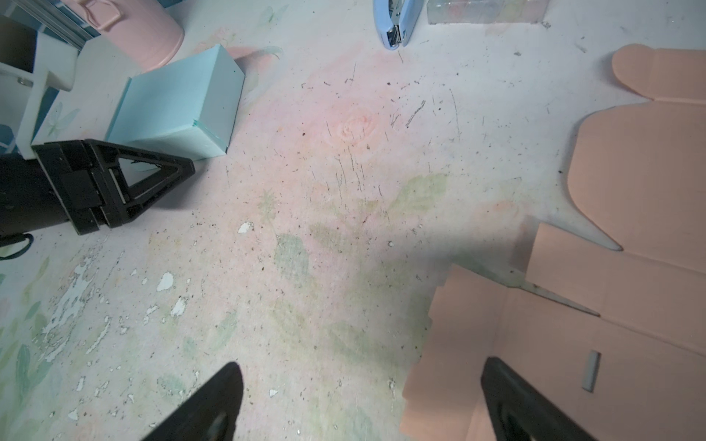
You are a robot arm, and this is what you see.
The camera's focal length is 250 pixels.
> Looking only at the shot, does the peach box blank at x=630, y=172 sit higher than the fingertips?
Yes.
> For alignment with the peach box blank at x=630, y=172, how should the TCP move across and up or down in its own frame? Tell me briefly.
The gripper should go 17.0 cm right and 4.9 cm up.
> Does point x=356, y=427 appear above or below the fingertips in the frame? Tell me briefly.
Point x=356, y=427 appears below the fingertips in the frame.
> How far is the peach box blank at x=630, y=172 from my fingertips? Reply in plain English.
Straight-line range from the fingertips to the peach box blank at x=630, y=172: 19.8 cm.
